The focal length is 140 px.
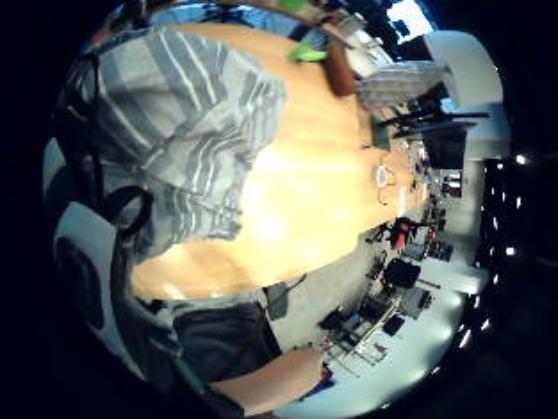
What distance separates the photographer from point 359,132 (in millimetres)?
390

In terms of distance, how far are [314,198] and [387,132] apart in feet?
1.804

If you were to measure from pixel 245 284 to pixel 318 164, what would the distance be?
36.7 cm

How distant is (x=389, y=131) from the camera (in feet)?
1.607

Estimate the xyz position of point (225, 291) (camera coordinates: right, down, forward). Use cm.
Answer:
(-13.1, 20.6, 30.5)

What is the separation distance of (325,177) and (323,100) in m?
0.251

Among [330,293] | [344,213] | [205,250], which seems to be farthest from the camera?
[330,293]

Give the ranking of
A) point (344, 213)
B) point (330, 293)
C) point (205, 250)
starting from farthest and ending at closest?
point (330, 293) > point (344, 213) > point (205, 250)

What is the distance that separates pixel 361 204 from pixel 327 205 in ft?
0.493

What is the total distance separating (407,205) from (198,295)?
1.078 metres

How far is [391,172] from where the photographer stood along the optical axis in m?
0.535

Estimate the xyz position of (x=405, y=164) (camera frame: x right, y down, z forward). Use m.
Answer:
(0.758, -0.239, 0.596)

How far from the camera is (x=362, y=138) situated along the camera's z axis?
0.403 metres

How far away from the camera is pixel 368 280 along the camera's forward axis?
1.972 meters

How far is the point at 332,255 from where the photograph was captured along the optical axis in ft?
1.394

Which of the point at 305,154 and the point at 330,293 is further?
the point at 330,293

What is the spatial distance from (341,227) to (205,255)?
1.269 feet

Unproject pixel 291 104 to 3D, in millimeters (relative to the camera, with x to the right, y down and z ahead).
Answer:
(33, -287, 308)

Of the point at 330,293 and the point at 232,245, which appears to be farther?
the point at 330,293

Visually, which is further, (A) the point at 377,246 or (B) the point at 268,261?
(A) the point at 377,246

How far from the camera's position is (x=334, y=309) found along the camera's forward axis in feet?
5.877

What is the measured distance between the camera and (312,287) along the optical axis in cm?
158.0

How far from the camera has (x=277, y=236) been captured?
1.121 feet
